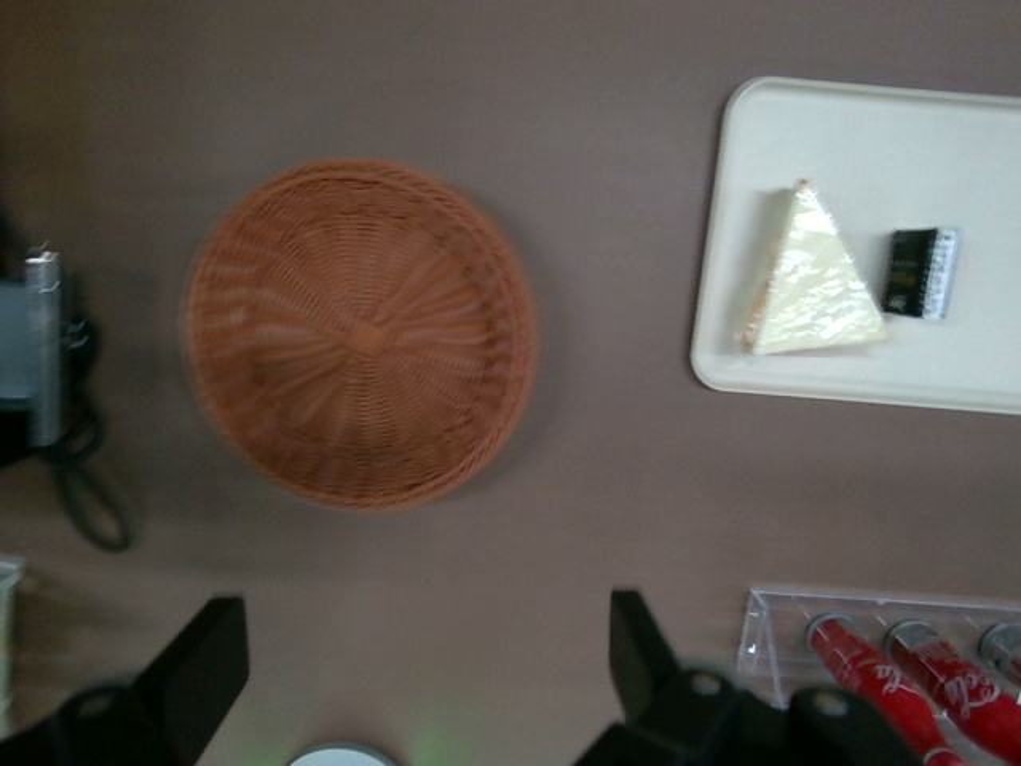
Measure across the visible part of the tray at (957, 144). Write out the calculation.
Physical size ≈ 27.0 cm
Opposite edges: (853, 400), (879, 87)
Size in the image = √((879 - 853)² + (400 - 87)²) = 314 px
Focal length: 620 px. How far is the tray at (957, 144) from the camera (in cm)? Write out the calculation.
Distance = focal length × physical size / size in the image = 620 × 27.0 / 314 = 53.3 cm
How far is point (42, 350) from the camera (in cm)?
50.2
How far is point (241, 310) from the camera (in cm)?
54.2
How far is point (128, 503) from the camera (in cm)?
60.8
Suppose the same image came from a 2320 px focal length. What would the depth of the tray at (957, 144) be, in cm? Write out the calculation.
Distance = focal length × physical size / size in the image = 2320 × 27.0 / 314 = 199.5 cm
